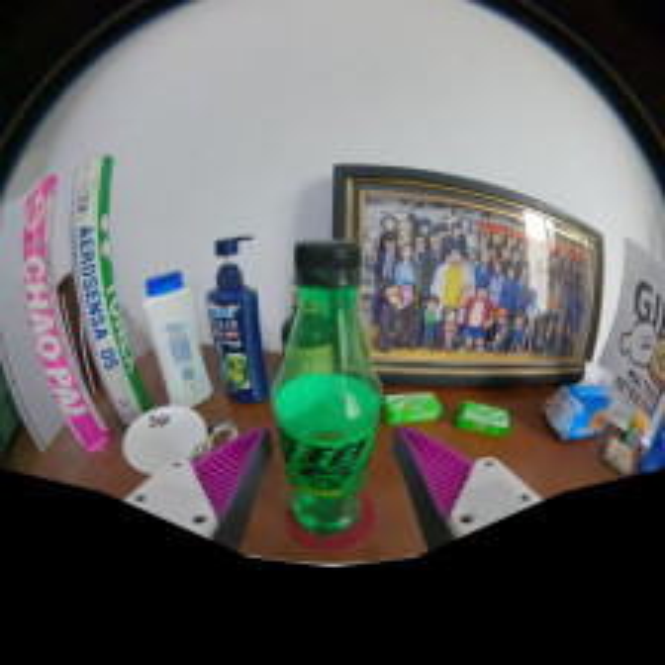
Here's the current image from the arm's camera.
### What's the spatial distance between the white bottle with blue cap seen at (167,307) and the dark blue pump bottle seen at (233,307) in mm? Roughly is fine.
94

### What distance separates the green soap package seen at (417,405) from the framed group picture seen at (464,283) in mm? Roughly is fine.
207

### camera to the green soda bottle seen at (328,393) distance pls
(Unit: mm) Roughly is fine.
118

